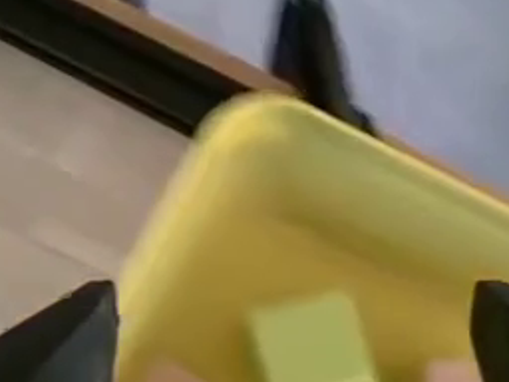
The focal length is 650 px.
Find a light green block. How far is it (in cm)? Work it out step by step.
Pixel: (307, 333)
Edges: (260, 366), (363, 336)
Size in the image = √((363 - 260)² + (366 - 336)²) = 107 px
Actual size ≈ 3.0 cm
Depth = focal length · actual size / size in the image = 650 · 3.0 / 107 = 18.2 cm
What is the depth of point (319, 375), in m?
0.180
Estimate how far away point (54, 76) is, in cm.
24.4
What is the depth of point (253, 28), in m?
1.215
